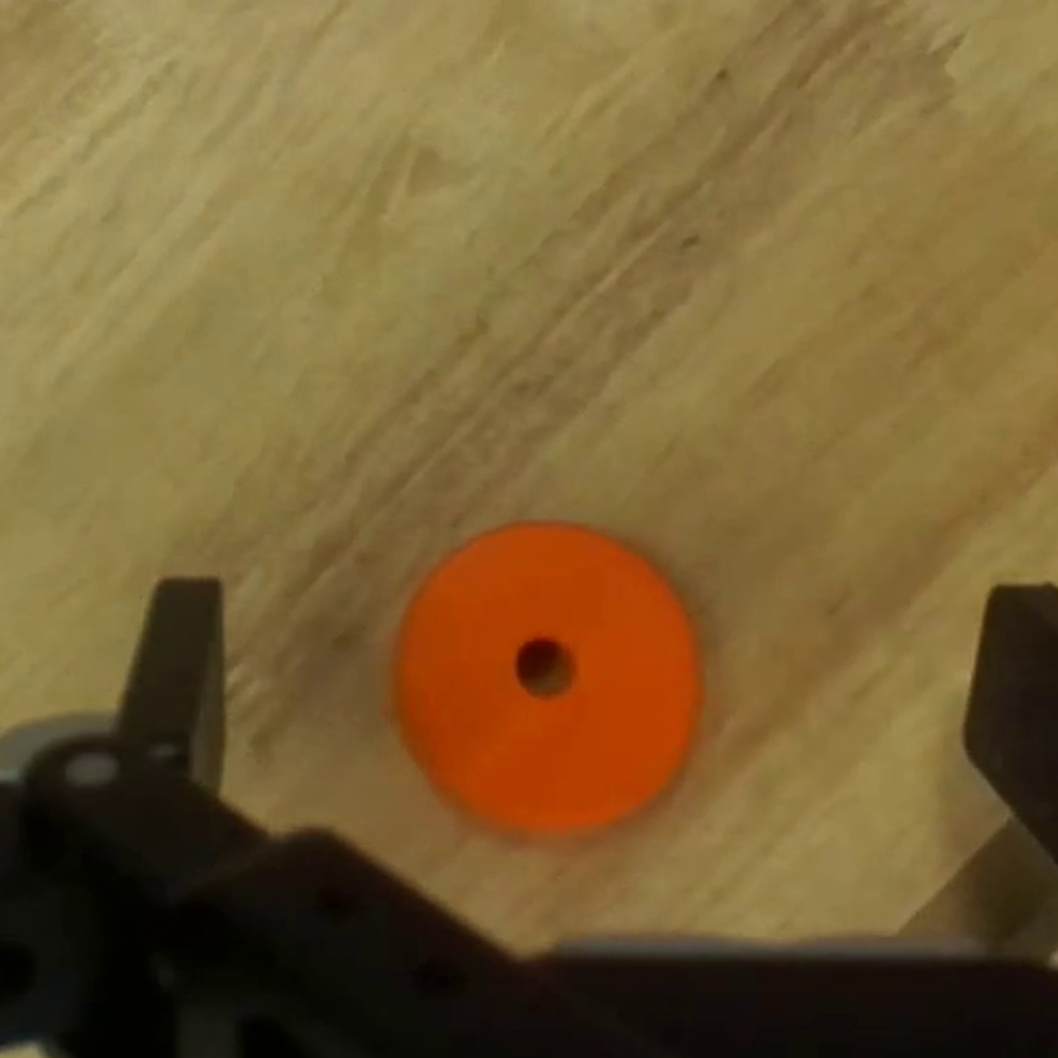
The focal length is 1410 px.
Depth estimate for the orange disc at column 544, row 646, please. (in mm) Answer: around 173 mm
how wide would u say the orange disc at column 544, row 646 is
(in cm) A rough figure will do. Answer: around 4 cm
